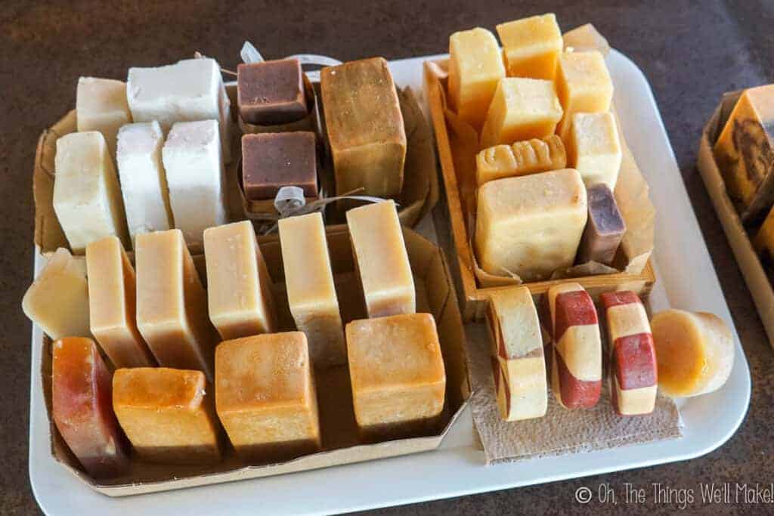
From the camera's point of view, is the white soap bar seen at (194,177) more than 30 cm away? Yes or no?
Yes.
Need depth of the soap cube seen at (312,288) from the camera. I need it in cm.
~54.6 cm.
Please tell me whether pixel (729,199) or pixel (296,384) is farther from the camera.
Pixel (729,199).
